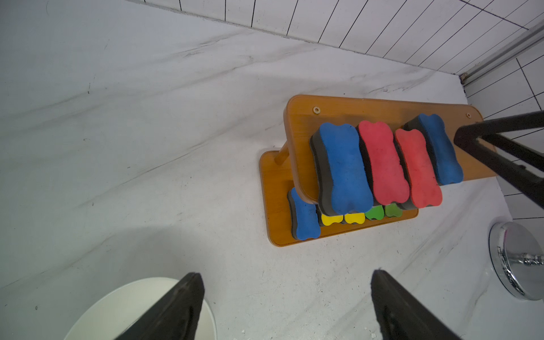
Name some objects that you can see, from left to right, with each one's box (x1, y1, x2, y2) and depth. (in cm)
white plate: [65, 277, 217, 340]; 18.7 cm
blue sponge: [288, 188, 321, 240]; 26.5 cm
blue sponge: [310, 123, 374, 216]; 14.3 cm
yellow sponge: [318, 213, 344, 226]; 27.6 cm
red sponge: [358, 121, 410, 205]; 15.7 cm
green sponge: [365, 205, 384, 220]; 30.6 cm
green sponge: [384, 203, 402, 217]; 31.7 cm
red sponge: [395, 129, 442, 208]; 16.9 cm

